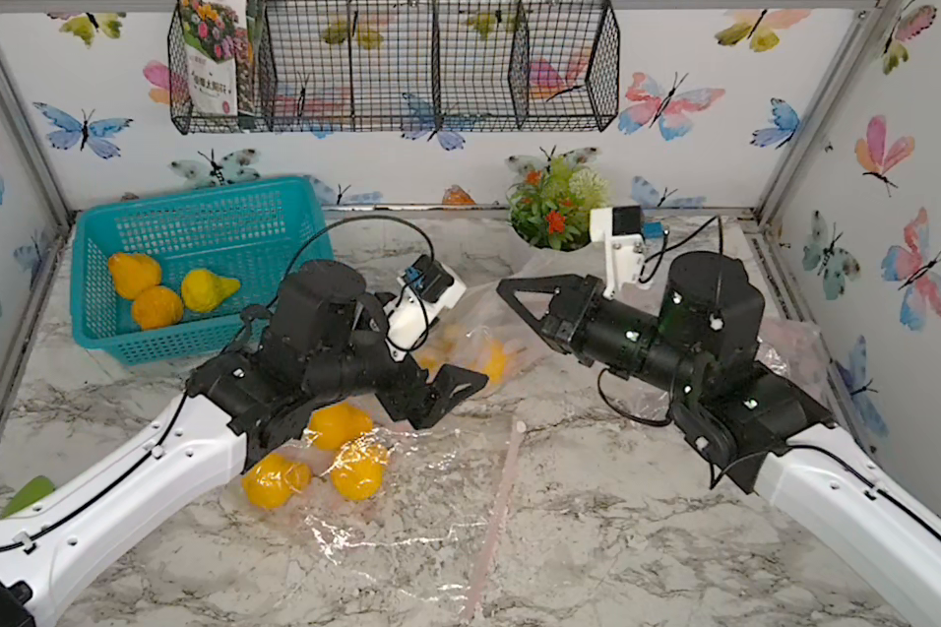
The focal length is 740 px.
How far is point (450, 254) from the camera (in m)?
1.181
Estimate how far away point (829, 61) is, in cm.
104.3
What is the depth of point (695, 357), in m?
0.578
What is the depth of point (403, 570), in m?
0.867
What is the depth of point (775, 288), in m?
1.157
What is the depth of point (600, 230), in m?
0.673
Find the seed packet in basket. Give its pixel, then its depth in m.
(213, 33), 0.907 m
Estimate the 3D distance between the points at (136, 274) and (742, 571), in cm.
88.3
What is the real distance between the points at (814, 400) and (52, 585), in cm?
53.6
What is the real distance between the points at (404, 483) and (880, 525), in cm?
55.2
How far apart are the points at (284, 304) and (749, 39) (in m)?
0.824
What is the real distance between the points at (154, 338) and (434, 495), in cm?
42.0
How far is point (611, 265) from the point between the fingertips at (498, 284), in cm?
10.9
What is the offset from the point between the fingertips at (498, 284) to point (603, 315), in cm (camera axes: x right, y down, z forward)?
7.8, 2.6, -7.7
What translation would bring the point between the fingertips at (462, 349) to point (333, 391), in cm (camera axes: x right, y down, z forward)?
-12.3, 2.6, -10.8
